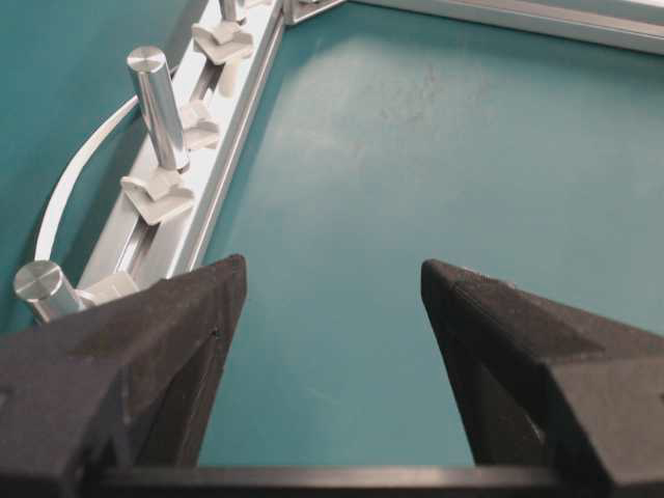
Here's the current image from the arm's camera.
The spot at (64, 381) is at a depth of 0.092 metres.
The spot at (447, 102) appears at a camera distance of 0.305 metres.
Relative to the camera, the posts at (159, 104) sits at a depth of 0.213 metres.
The estimated distance from the spot at (353, 209) to the posts at (159, 104) is 0.095 metres.
